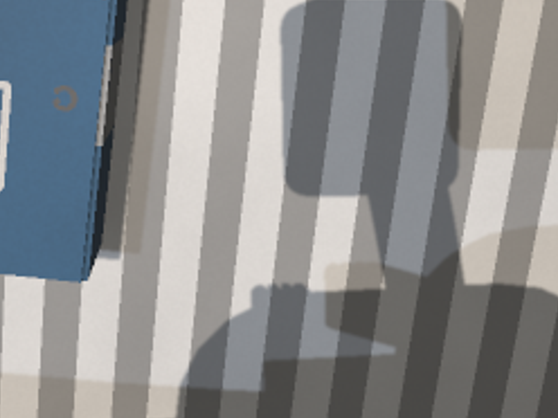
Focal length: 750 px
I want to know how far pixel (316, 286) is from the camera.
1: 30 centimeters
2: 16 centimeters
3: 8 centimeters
2
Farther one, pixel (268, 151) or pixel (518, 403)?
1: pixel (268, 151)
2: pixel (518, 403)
2
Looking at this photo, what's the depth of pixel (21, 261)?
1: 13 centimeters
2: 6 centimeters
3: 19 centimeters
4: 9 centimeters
1
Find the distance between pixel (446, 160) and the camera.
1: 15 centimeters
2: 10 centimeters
1
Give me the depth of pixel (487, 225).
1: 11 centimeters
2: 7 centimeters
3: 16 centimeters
3
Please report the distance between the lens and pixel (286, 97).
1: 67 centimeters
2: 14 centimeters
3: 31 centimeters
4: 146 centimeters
2
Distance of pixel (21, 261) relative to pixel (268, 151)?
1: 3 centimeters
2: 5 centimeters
2
